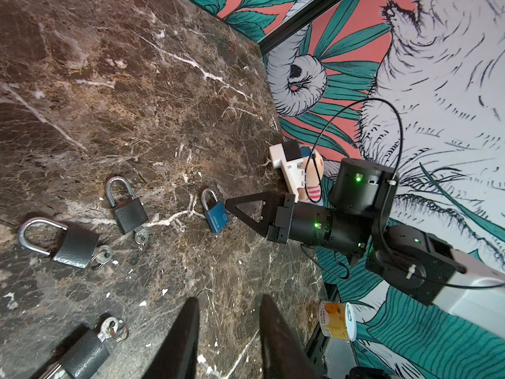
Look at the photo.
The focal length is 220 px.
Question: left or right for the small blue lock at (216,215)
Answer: Hmm, left.

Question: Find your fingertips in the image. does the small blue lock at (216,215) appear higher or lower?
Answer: The small blue lock at (216,215) is higher in the image.

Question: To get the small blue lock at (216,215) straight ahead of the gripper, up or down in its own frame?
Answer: Move down.

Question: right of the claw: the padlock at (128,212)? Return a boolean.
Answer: false

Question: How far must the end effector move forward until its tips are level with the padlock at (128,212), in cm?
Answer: 14.5 cm in the pointing direction.

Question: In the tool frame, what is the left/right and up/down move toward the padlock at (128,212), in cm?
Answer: It's 10.6 cm left and 5.3 cm down.

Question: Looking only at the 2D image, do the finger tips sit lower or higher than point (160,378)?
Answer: In the 2D image, the finger tips appear higher than point (160,378).

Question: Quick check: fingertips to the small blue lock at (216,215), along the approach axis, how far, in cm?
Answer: 22.3 cm from the fingertips.

